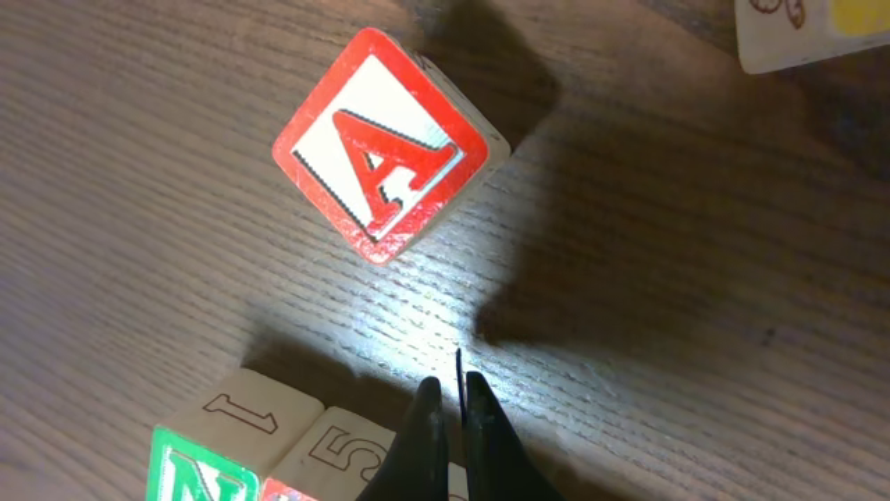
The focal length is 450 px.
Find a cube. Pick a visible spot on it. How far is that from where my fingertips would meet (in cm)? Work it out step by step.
Where the fingertips would meet: at (439, 414), depth ~ 9.5 cm
Cube: at (387, 145), depth ~ 7.6 cm
Ahead = object depth - fingertip depth = 7.6 - 9.5 = -1.9 cm
Right of the fingertips ~ -0.9 cm
Down from the fingertips ~ -5.2 cm
Distance = sqrt(ahead**2 + right**2 + down**2) = sqrt((-1.9)**2 + (-0.9)**2 + (-5.2)**2) = 5.6 cm
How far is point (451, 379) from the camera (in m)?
0.116
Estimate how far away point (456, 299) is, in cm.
11.1
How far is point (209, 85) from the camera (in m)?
0.116
